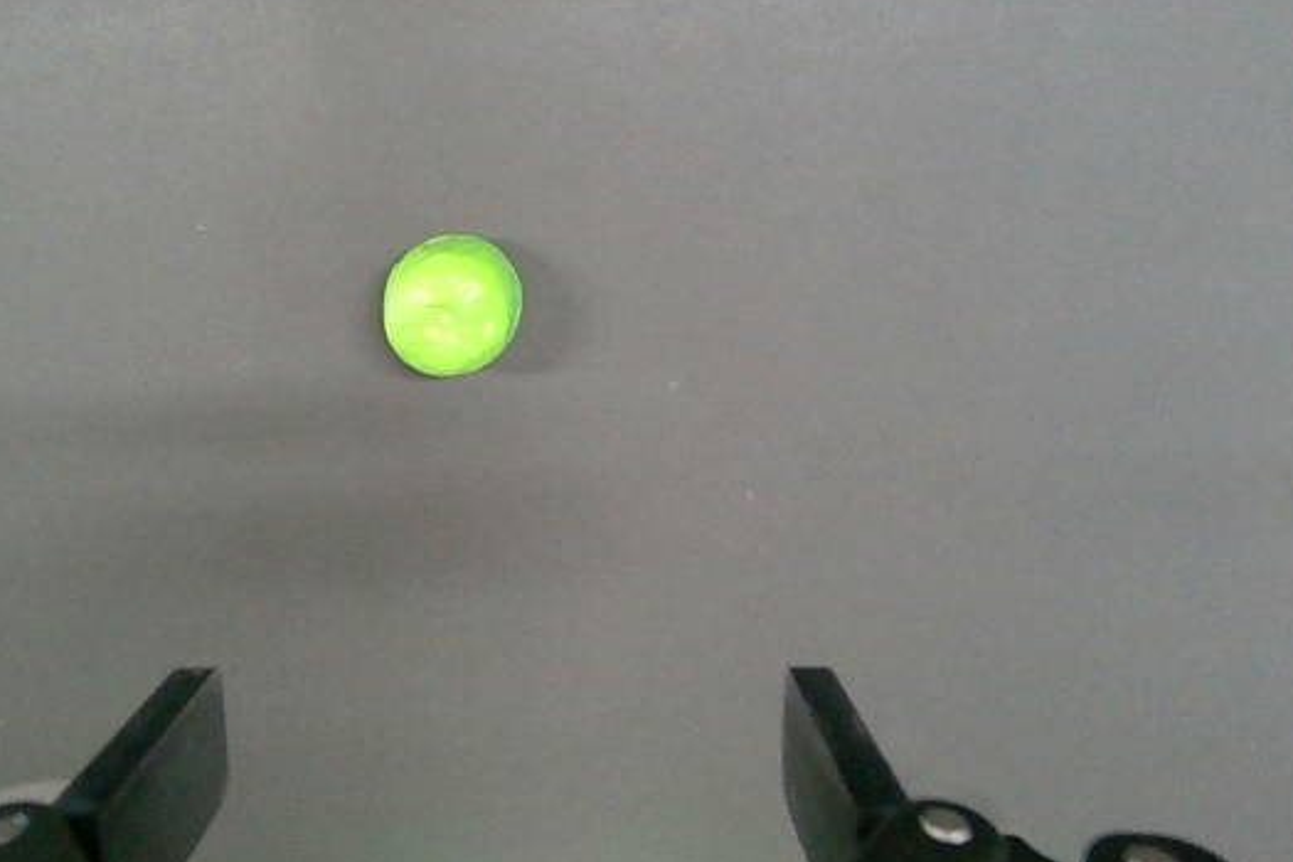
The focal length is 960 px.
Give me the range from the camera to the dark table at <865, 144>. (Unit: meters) Estimated at 0.538 meters.
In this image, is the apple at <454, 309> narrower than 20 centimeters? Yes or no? Yes.
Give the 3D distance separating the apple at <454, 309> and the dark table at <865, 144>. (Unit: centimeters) About 25.2 centimeters apart.
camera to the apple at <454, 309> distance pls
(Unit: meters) 0.494 meters, roughly.
